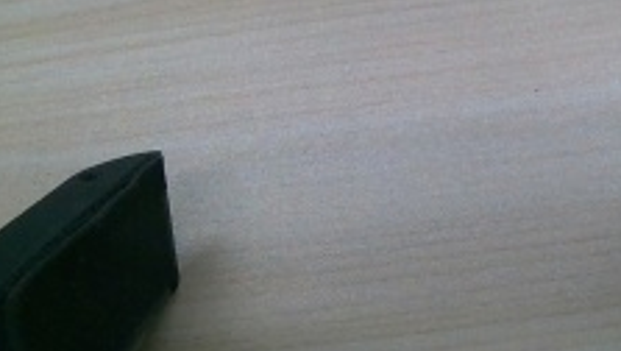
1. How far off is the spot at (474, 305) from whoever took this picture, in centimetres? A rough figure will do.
10 cm
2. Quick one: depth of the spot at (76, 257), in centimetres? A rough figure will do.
7 cm
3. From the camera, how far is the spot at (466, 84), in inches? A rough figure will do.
5 in
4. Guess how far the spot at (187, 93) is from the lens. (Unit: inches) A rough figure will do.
5 in
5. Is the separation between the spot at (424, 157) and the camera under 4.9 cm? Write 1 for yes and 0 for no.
0
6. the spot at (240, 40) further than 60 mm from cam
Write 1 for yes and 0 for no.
1
